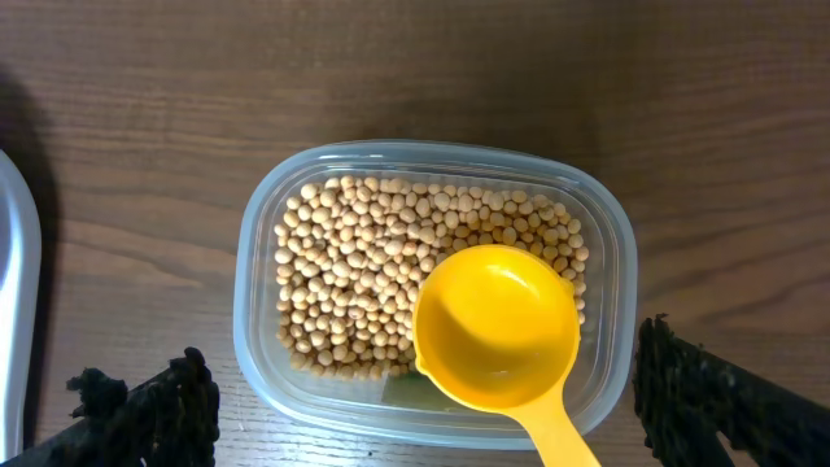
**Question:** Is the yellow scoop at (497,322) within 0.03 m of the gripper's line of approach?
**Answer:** No.

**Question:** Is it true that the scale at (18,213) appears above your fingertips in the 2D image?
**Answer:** Yes.

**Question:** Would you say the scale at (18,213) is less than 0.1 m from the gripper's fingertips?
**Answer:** No.

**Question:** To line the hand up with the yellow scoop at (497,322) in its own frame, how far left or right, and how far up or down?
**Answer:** Right by 36 mm / down by 37 mm.

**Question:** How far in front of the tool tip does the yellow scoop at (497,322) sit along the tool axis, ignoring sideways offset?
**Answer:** 73 mm.

